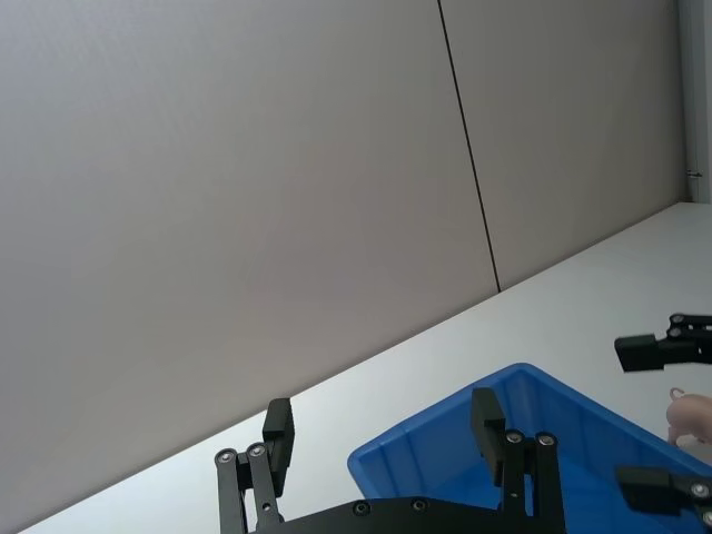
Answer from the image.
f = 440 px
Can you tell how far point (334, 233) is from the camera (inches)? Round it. 22 inches
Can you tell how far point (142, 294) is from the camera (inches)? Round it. 19 inches
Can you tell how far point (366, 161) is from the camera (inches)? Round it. 22 inches
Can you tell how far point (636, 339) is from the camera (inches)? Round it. 9 inches
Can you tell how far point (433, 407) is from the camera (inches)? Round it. 14 inches
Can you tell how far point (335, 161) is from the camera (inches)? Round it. 21 inches
